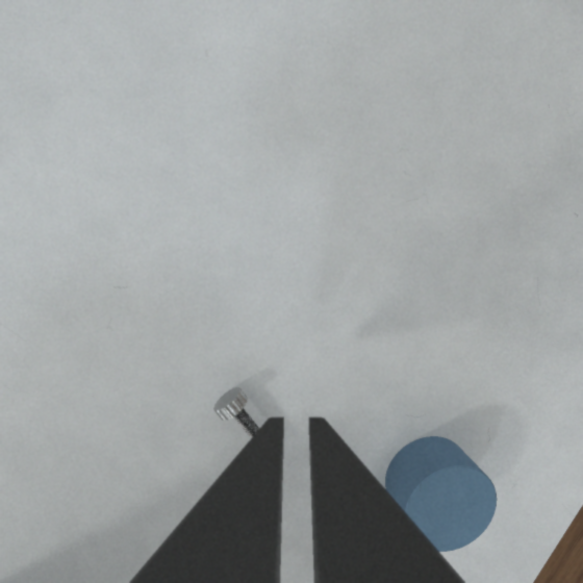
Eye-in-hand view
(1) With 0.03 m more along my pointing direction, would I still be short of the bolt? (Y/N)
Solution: N
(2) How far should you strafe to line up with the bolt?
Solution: Best guess: 0.022 m to the left.
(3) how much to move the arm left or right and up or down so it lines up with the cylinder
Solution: Move 0.055 m to the right and 0.041 m down.
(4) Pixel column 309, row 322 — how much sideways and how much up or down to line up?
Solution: 0.005 m to the right and 0.016 m up should do it.
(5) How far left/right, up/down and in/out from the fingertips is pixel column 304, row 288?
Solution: Move the gripper 0.003 m to the right, 0.029 m up and 0.037 m forward.
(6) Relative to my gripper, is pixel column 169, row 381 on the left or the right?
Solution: My answer: left.
